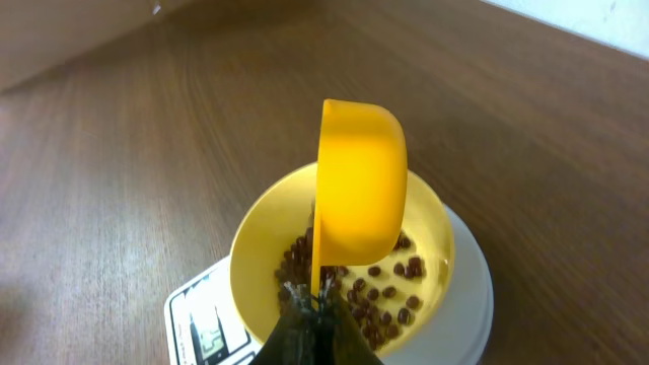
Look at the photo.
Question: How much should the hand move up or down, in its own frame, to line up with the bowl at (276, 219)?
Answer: The gripper should go 3.9 cm down.

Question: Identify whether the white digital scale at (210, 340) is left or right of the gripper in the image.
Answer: It's left for the white digital scale.

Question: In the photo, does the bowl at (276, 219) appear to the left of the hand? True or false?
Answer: true

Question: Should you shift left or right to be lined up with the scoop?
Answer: My answer: right.

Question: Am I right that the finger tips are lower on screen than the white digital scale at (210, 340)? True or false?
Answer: False.

